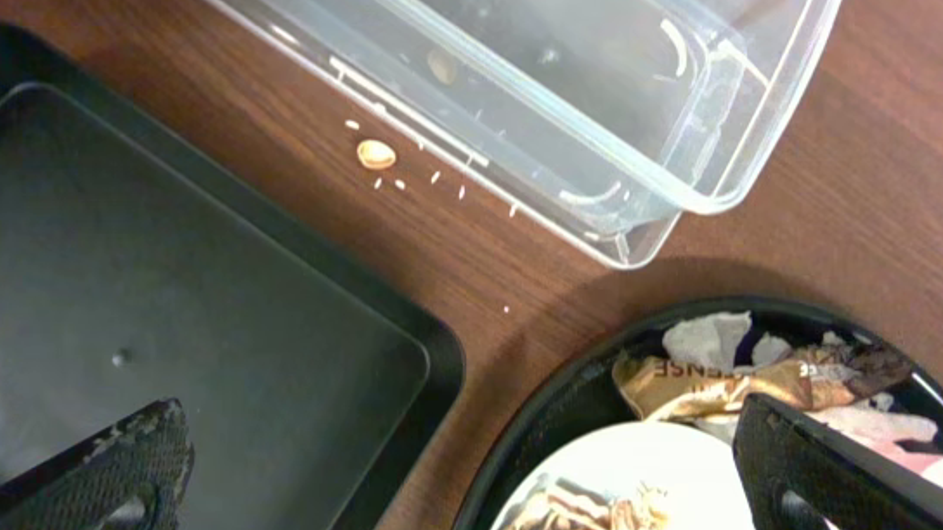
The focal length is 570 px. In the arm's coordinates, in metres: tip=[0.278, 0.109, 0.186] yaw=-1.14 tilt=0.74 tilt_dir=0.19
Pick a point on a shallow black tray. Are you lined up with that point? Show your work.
Shallow black tray: at (120, 314)
Where the gripper would land if lowered vertically: (382, 393)
Offset right in the image ≈ -0.124 m
Offset up in the image ≈ 0.034 m
Image right, in the arm's axes = (cos(yaw), sin(yaw)) = (cos(-1.14), sin(-1.14)) = (0.418, -0.909)
Image up, in the arm's axes = (-sin(yaw), cos(yaw)) = (0.909, 0.418)
Move = offset right × image right + offset up × image up = -0.124 × (0.418, -0.909) + 0.034 × (0.909, 0.418) = (-0.021, 0.127) m
New position = tip + move = (0.278, 0.109) + (-0.021, 0.127) = (0.257, 0.236) m
Length of the move = √((-0.021)² + 0.127²) = 0.129 m
Lined up (within 0.02 m)? 0.129 ≥ 0.02, so no
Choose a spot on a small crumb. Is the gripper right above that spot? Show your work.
Small crumb: at (401, 184)
Where the gripper would land if lowered vertically: (382, 393)
Offset right in the image ≈ 0.004 m
Offset up in the image ≈ 0.110 m
Image right, in the arm's axes = (cos(yaw), sin(yaw)) = (cos(-1.14), sin(-1.14)) = (0.418, -0.909)
Image up, in the arm's axes = (-sin(yaw), cos(yaw)) = (0.909, 0.418)
Move = offset right × image right + offset up × image up = 0.004 × (0.418, -0.909) + 0.110 × (0.909, 0.418) = (0.102, 0.042) m
New position = tip + move = (0.278, 0.109) + (0.102, 0.042) = (0.380, 0.151) m
Length of the move = √(0.102² + 0.042²) = 0.110 m
Lined up (within 0.02 m)? 0.110 ≥ 0.02, so no
